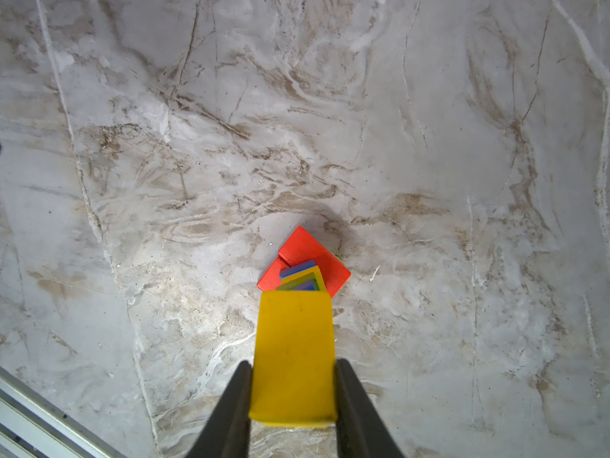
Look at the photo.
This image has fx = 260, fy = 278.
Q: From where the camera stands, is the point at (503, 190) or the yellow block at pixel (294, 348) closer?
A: the yellow block at pixel (294, 348)
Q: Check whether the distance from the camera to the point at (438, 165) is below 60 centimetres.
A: yes
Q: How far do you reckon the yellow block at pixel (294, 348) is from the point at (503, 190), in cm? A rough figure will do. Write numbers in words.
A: twenty-eight centimetres
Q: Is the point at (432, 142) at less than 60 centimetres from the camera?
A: yes
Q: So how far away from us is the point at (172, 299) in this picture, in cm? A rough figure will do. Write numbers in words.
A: twenty-six centimetres
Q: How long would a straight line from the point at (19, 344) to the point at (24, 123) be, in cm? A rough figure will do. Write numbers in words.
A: twenty-one centimetres
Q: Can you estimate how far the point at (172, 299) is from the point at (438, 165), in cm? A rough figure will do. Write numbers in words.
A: thirty centimetres
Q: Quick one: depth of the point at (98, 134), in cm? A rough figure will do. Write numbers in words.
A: twenty-four centimetres
